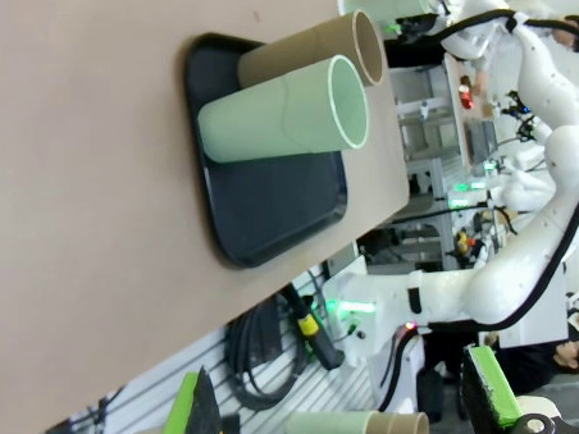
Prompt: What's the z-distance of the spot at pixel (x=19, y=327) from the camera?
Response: Maybe 0.284 meters.

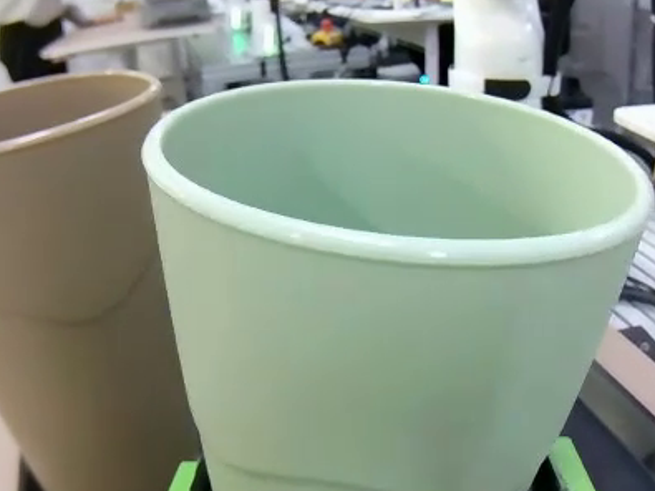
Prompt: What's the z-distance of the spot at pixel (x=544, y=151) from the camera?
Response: Maybe 0.107 meters.

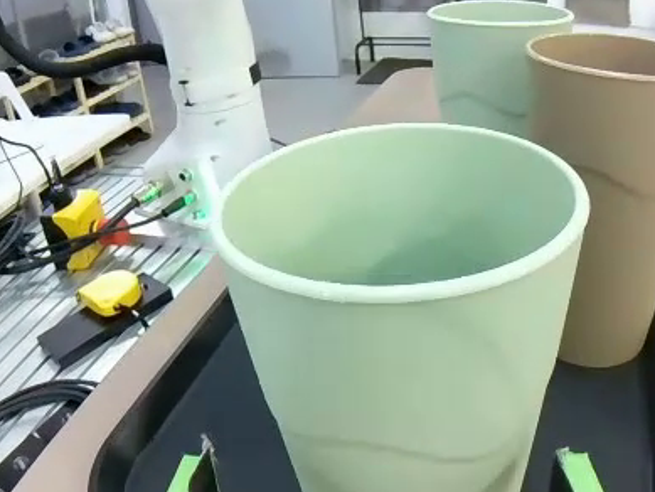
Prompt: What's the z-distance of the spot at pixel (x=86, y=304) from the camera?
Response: Maybe 0.630 meters.

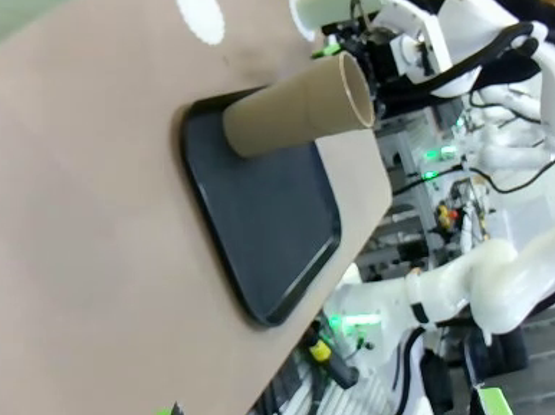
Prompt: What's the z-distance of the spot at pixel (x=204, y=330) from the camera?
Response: Maybe 0.482 meters.

